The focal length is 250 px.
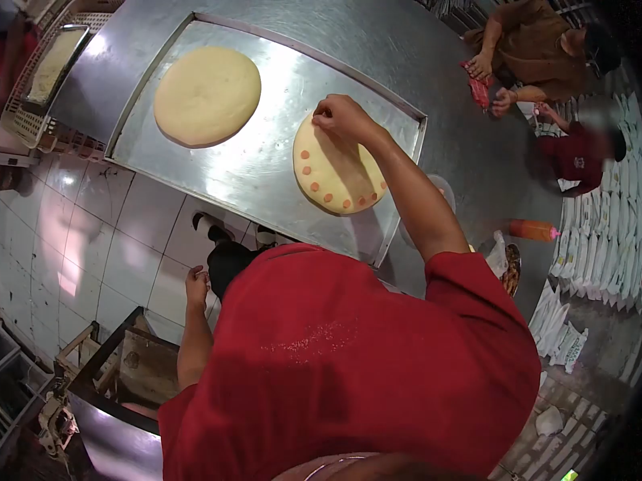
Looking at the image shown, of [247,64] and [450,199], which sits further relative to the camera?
[450,199]

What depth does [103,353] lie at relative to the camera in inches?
29.20

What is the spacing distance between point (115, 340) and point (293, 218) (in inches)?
46.39

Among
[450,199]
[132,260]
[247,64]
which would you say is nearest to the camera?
[247,64]

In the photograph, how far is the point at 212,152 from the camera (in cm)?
46.7

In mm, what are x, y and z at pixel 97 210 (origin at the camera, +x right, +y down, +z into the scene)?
(-1359, -181, 1048)

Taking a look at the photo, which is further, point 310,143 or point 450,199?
point 450,199

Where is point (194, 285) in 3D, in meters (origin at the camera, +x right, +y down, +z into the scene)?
(-0.338, 0.124, 0.596)

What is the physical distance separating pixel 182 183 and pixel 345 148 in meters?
0.358

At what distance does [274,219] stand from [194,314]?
0.294 metres

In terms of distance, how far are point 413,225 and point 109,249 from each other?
1.639 meters

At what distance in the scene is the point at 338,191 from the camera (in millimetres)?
522

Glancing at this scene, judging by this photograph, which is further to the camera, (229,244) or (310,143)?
(229,244)

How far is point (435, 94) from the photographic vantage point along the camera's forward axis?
2.003 ft

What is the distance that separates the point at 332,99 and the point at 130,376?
166.6 centimetres

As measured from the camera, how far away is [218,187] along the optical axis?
48.1cm

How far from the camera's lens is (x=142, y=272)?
1.206 metres

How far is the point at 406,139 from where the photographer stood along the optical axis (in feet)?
1.951

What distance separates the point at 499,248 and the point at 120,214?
180.1cm

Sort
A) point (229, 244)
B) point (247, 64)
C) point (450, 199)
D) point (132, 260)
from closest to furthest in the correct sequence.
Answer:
1. point (247, 64)
2. point (450, 199)
3. point (229, 244)
4. point (132, 260)

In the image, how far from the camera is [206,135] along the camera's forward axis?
0.436 m

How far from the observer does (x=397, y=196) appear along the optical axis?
1.319 ft

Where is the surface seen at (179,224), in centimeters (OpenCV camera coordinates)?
(-77.9, -8.4, 120.9)
